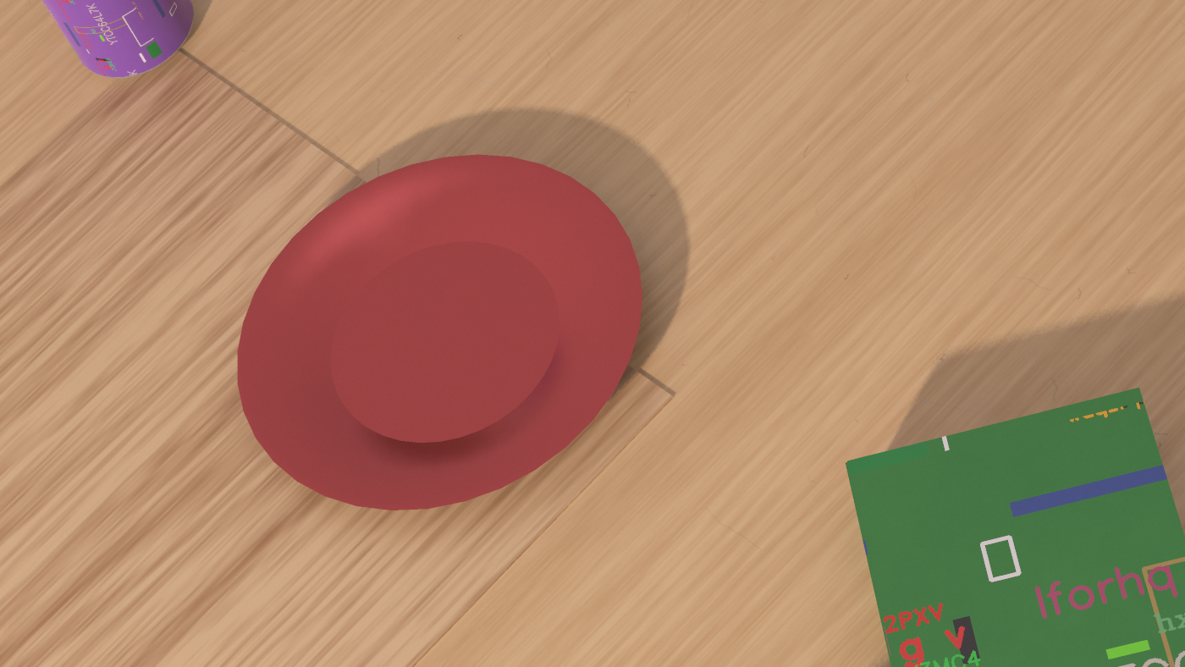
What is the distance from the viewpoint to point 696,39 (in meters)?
1.344

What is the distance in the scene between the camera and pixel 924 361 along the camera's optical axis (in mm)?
1209

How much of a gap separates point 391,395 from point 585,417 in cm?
10.2

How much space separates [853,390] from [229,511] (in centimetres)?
29.2

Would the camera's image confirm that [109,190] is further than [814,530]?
Yes

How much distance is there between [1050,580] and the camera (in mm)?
1098

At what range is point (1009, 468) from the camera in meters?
1.130

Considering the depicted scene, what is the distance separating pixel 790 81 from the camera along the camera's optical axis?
1315 millimetres

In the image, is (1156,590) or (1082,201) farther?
(1082,201)

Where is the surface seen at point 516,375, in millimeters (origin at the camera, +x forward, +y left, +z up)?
(1254, 35, -19)

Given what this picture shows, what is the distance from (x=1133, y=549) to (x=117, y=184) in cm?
56.6

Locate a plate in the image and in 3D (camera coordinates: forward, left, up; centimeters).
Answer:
(439,332), at (127.8, 7.1, 0.1)

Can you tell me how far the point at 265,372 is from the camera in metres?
1.278

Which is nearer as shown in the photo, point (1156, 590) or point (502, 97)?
point (1156, 590)

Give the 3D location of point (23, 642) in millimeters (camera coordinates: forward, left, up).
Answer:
(1246, 259, -141)

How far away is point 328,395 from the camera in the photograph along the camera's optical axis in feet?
4.174

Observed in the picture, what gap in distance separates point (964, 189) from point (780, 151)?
0.092m

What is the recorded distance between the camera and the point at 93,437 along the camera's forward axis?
1.301 meters
